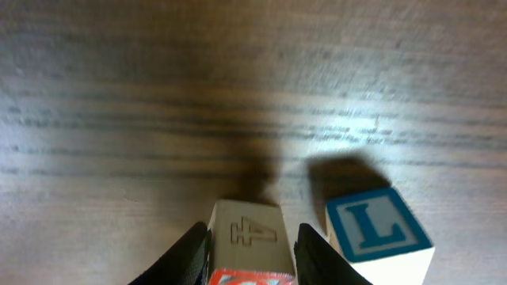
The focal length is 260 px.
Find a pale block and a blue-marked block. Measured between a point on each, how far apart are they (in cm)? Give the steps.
Pale block: pixel (250, 257), depth: about 8.3 cm
Blue-marked block: pixel (379, 238), depth: about 9.4 cm
Offset in the image plane: about 4.8 cm
Depth offset = 9.4 - 8.3 = 1.1 cm
Total distance = sqrt(offset in the image plane^2 + depth offset^2) = sqrt(4.8^2 + 1.1^2) = 4.9 cm
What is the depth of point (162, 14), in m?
0.065
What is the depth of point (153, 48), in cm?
7.0
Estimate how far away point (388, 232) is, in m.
0.096
